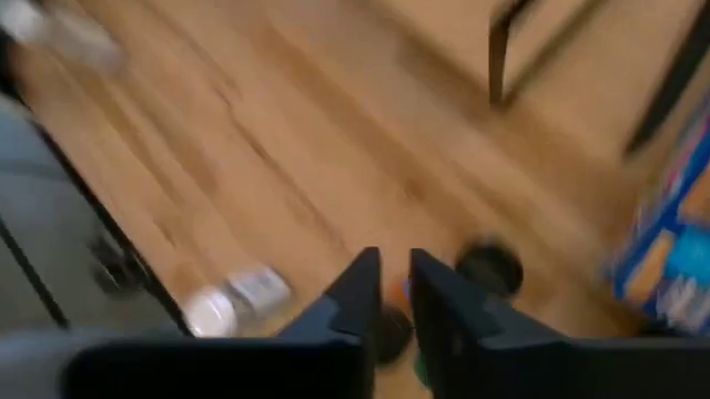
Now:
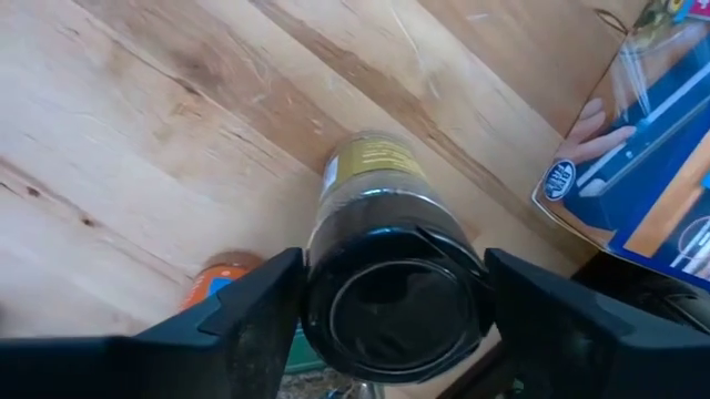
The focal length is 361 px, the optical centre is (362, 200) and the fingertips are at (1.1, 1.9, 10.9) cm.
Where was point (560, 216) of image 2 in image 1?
[612, 288]
